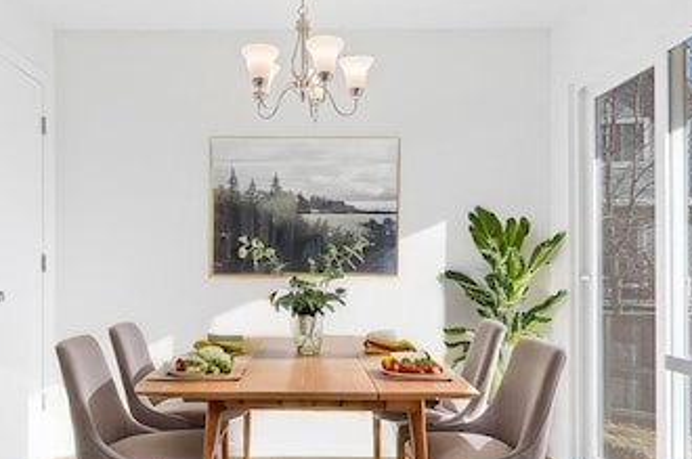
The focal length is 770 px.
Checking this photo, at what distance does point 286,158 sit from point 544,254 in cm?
162

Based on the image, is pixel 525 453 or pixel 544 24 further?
pixel 544 24

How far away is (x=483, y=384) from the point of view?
10.9 ft

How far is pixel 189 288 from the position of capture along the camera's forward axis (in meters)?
4.65

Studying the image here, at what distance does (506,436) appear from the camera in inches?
114

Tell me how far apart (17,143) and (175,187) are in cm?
98

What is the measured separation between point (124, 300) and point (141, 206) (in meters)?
0.58

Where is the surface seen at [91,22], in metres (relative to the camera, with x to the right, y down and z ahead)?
(-1.51, -1.22, 4.55)

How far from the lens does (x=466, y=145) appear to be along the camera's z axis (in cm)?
478

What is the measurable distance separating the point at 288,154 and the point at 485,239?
1.28m

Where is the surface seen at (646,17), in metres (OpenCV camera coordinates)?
(1.31, -0.92, 3.51)

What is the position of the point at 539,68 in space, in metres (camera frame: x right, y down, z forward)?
(1.16, -0.97, 4.80)

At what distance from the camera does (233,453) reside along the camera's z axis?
460 cm

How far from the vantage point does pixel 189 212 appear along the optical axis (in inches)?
184

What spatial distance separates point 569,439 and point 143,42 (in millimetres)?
3414

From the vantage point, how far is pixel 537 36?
15.8 feet

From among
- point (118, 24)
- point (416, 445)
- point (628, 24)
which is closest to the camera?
point (416, 445)

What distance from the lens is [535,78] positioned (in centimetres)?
480

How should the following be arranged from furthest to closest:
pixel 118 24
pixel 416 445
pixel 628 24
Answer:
pixel 118 24 > pixel 628 24 > pixel 416 445

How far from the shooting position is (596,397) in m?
4.20

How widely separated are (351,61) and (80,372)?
1632mm
